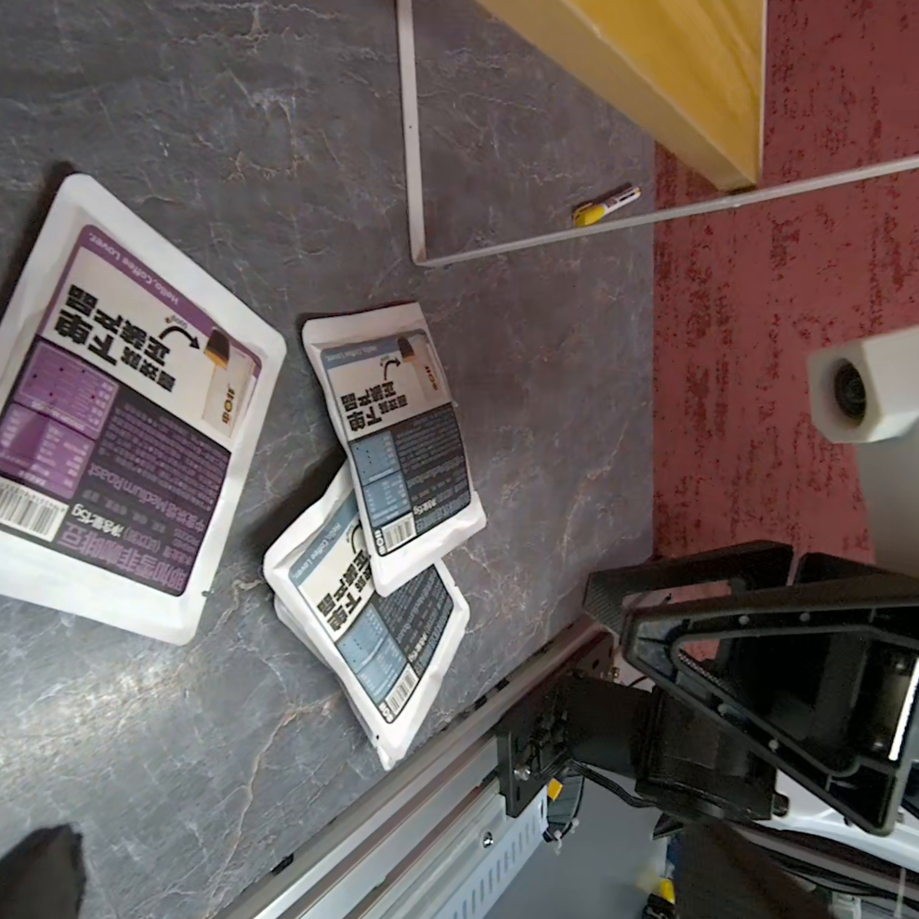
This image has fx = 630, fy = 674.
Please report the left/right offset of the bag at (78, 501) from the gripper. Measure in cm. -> 9.4 cm to the left
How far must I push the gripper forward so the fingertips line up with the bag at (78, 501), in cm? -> 11.4 cm
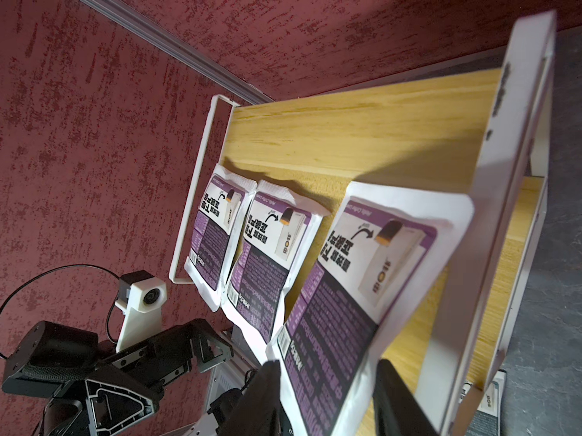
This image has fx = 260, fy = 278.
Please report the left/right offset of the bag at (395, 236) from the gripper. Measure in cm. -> 2.9 cm to the right
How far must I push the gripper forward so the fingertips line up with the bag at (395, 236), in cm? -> 3.0 cm
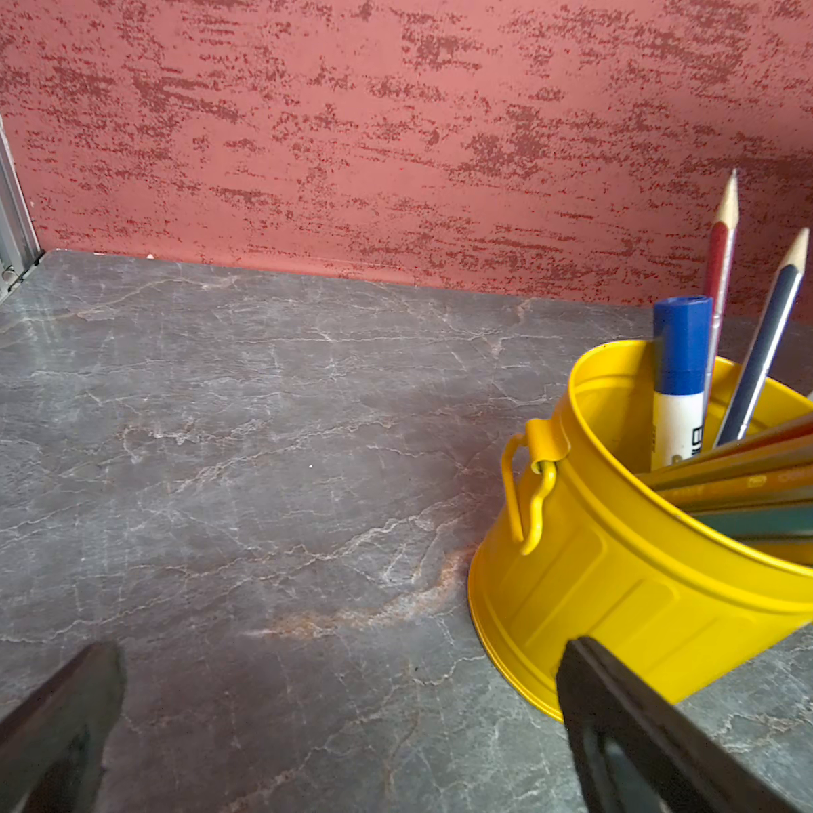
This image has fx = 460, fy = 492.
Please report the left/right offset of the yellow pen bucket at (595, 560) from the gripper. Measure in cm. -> 7.7 cm to the right
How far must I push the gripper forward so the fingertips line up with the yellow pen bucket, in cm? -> 4.0 cm
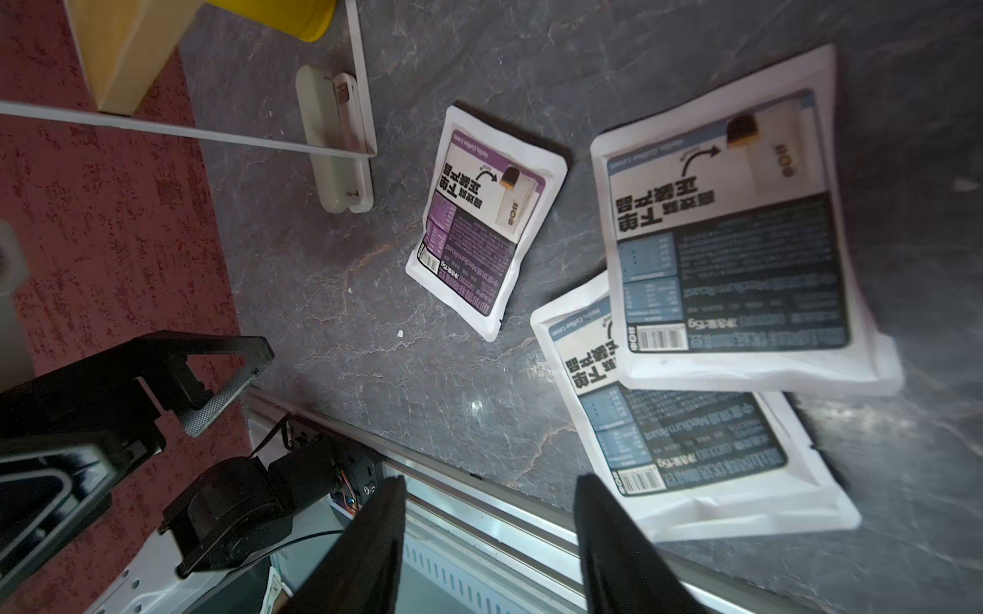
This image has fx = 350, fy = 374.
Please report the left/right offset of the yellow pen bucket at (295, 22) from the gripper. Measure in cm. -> 16.2 cm to the left
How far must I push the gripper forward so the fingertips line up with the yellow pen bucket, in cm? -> 29.0 cm
